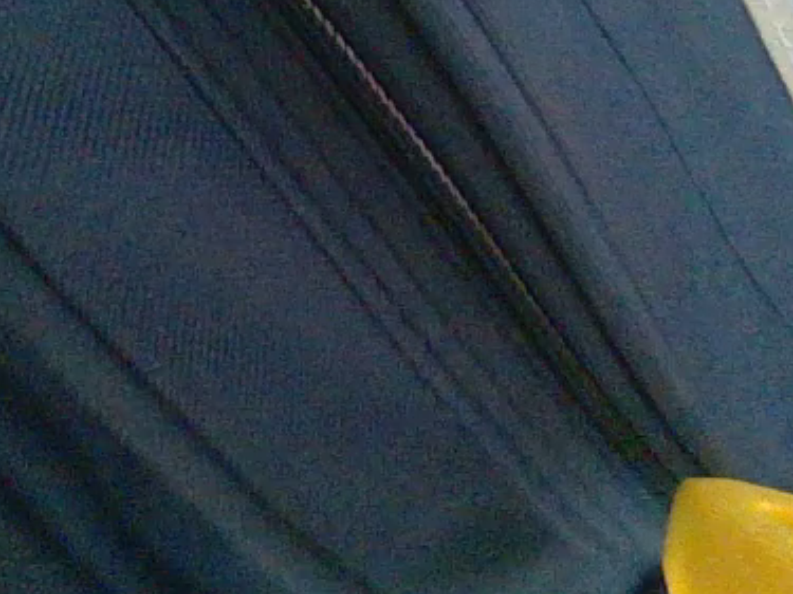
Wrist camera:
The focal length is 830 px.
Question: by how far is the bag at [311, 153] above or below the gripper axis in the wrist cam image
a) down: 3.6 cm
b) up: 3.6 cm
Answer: b

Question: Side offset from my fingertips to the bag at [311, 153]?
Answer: left: 0.1 cm

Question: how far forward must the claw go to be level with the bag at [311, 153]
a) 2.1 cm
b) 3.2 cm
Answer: a

